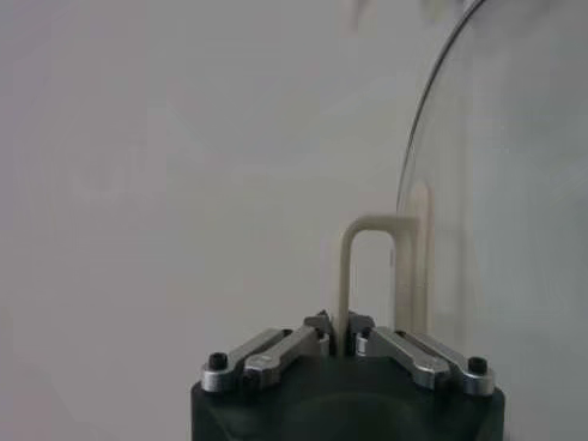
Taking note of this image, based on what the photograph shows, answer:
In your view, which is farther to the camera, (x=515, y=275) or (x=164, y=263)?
(x=164, y=263)

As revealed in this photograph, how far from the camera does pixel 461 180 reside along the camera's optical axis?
57.2 cm

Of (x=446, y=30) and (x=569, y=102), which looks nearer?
(x=569, y=102)

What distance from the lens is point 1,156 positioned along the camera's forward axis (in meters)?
0.653

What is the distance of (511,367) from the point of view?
1.394ft

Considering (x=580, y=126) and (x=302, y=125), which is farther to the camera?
(x=302, y=125)

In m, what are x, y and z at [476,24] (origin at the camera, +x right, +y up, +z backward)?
(0.248, 0.266, -0.517)

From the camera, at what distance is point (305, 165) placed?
60.4 cm

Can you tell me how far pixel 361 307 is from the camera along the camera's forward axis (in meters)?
0.603

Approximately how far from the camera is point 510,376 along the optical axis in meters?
0.428

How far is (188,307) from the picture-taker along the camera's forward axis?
2.078 feet

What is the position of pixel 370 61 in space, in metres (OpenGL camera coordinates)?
(0.117, 0.239, -0.588)

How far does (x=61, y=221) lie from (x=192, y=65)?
1.058 ft

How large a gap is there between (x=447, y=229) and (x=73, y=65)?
2.055 ft

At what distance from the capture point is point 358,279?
1.972 ft

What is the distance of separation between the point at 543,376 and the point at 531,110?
0.265 metres

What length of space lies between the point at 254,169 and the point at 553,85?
0.405 meters
